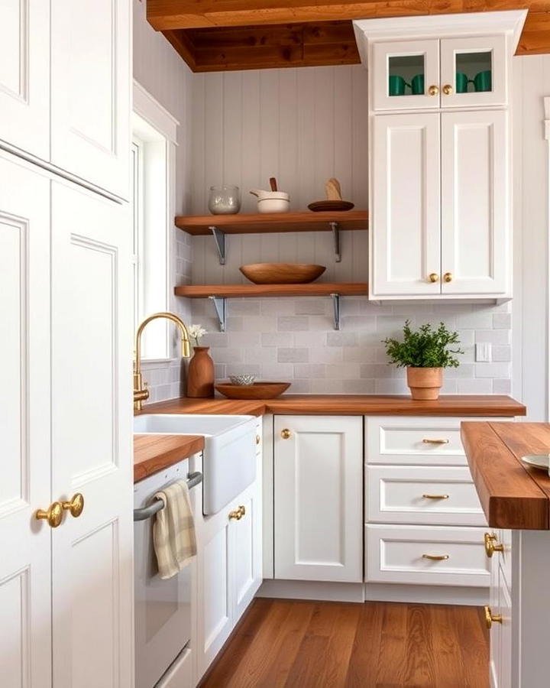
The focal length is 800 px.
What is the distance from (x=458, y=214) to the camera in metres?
3.66

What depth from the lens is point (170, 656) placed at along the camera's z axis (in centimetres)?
222

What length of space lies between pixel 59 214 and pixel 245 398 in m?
2.52

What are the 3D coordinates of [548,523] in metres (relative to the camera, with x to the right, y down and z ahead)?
(0.44, 0.29, 1.29)

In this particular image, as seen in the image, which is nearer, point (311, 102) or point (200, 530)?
point (200, 530)

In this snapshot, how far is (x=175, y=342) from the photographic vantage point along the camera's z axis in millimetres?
4027

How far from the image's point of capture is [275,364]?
4.21m

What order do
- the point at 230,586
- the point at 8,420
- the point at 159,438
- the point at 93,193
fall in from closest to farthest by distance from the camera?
the point at 8,420 → the point at 93,193 → the point at 159,438 → the point at 230,586

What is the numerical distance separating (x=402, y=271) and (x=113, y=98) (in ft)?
7.32

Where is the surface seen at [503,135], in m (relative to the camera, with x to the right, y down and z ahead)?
(1.04, -0.94, 3.62)

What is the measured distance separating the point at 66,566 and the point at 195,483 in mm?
990

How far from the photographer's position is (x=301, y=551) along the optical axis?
140 inches

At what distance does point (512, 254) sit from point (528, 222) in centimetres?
22

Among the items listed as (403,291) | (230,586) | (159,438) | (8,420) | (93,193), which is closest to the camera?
(8,420)

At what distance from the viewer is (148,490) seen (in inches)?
79.9

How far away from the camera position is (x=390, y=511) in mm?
3492

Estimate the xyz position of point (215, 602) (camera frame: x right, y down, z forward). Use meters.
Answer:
(-0.20, 0.88, 2.72)

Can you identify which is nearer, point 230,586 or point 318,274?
point 230,586

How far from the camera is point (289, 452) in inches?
140

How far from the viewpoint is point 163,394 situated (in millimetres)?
3830

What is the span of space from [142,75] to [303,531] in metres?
2.15

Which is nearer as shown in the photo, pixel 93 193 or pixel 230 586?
pixel 93 193

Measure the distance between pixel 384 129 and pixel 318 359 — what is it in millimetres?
1211
